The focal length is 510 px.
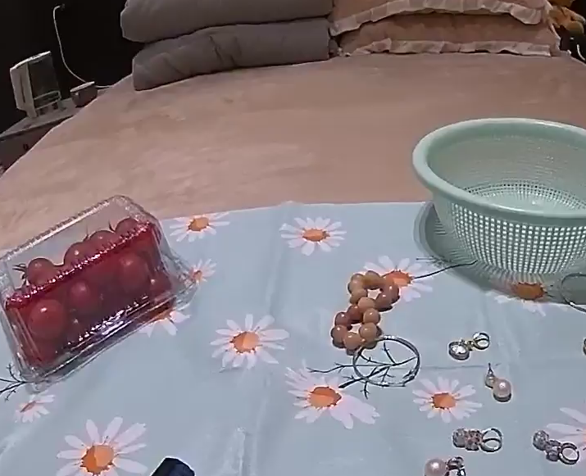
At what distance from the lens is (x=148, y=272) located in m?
0.41

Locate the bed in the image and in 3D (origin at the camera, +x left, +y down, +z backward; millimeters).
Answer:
(268,147), at (37, -127, -709)

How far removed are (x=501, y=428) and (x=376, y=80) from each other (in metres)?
0.92

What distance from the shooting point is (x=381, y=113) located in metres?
0.81

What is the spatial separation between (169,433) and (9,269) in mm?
221

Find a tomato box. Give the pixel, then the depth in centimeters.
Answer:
[88, 287], 38.0 centimeters

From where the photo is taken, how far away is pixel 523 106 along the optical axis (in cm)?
81.3

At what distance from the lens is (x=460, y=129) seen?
47.5cm

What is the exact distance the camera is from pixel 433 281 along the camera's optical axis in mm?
388

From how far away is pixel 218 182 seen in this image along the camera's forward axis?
0.62m

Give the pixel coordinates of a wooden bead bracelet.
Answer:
[370,311]

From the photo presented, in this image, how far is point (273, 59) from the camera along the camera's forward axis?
1.43 meters

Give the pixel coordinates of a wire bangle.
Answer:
(388, 360)

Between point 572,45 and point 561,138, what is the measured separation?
48.57 inches

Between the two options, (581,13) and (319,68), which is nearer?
(319,68)

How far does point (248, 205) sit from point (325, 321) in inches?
8.59

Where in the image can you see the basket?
(529, 196)

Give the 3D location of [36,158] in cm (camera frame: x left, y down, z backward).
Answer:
(55.0, -18.4, -97.2)

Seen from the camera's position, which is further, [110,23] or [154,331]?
[110,23]

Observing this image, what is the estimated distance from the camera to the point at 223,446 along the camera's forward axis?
272 mm

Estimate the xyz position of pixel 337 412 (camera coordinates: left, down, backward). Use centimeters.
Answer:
(-2.5, 10.3, -28.6)

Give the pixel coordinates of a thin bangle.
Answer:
[585,292]
